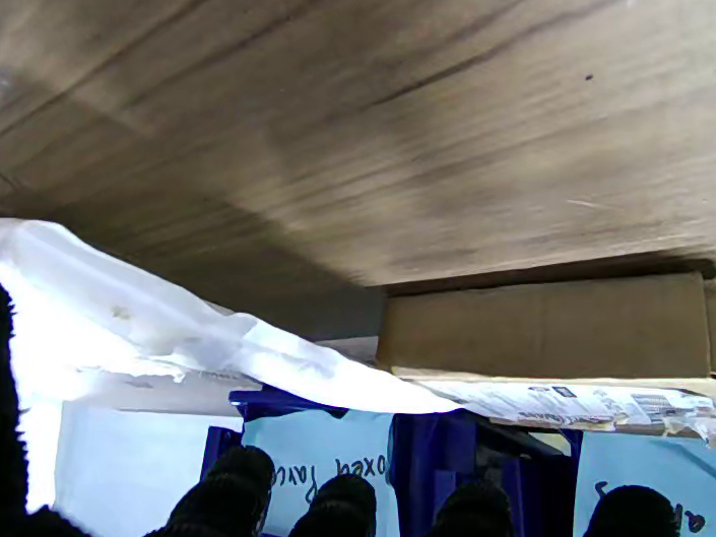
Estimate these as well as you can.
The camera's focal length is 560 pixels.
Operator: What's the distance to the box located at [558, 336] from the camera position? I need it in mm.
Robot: About 184 mm
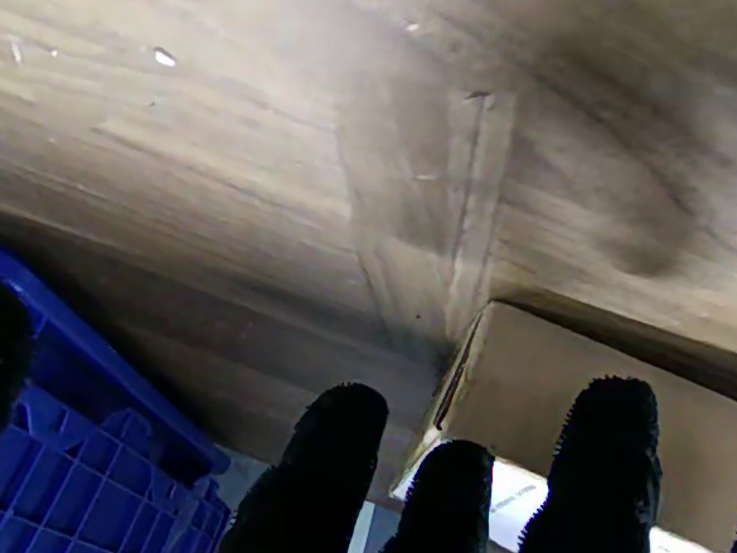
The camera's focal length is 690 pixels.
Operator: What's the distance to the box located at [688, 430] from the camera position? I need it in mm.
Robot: About 167 mm
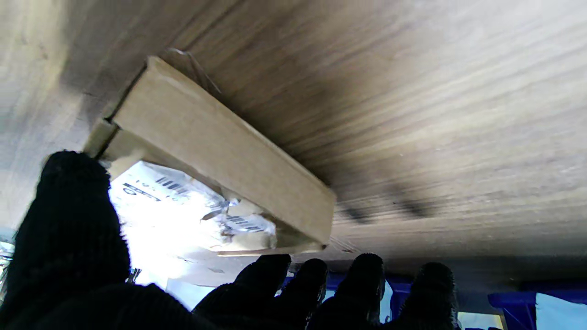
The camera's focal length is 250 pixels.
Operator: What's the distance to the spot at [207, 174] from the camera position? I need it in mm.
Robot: About 86 mm
